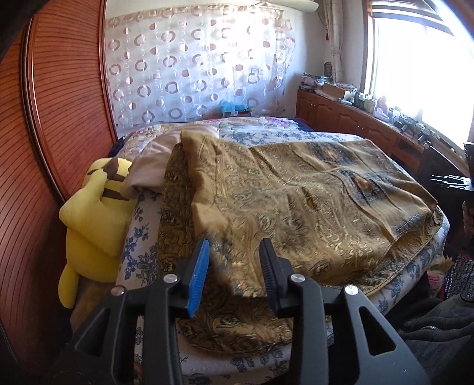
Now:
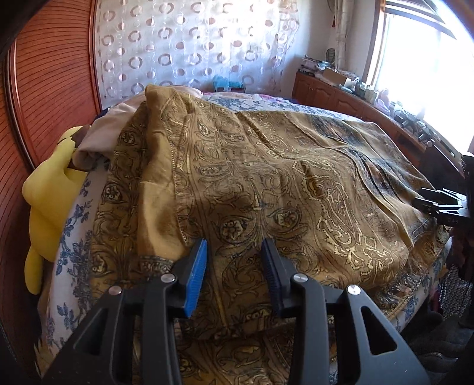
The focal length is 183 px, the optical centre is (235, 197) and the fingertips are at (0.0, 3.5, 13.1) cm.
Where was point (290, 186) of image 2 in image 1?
[295, 203]
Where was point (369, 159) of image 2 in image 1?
[359, 175]
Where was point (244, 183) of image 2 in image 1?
[264, 203]
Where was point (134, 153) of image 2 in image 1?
[179, 188]
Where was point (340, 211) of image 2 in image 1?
[331, 219]
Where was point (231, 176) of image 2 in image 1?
[255, 199]
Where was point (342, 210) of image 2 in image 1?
[333, 218]
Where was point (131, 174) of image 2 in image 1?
[179, 204]
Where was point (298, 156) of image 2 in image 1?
[300, 183]
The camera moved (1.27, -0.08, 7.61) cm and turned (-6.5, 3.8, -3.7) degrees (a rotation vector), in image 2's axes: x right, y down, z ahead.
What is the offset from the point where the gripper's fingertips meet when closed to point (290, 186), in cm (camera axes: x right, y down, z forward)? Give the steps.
Same point in image 1: (295, 203)
Lens distortion: small
With the camera's turn undone = (295, 203) rotated by (6.5, -3.8, 3.7) degrees = (282, 186)
Parallax in x = 282 - 290 = -8 px, too small to triangulate
Depth by eye: about 14.6 cm
Right of the camera: about 4.6 cm
Down from the camera: about -0.9 cm
Offset = (right, down, depth) - fingertips = (4.6, -0.9, 14.6) - (0.0, 3.5, 13.1) = (4.6, -4.4, 1.5) cm
Is that point where the fingertips would close? no
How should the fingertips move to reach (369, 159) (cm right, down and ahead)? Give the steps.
Same point in image 1: (359, 175)
Lens distortion: too large to triangulate
Depth by eye: about 23.9 cm
Right of the camera: about 22.4 cm
Down from the camera: about -6.3 cm
Offset = (right, down, depth) - fingertips = (22.4, -6.3, 23.9) - (0.0, 3.5, 13.1) = (22.4, -9.8, 10.8) cm
Is that point where the fingertips would close? no
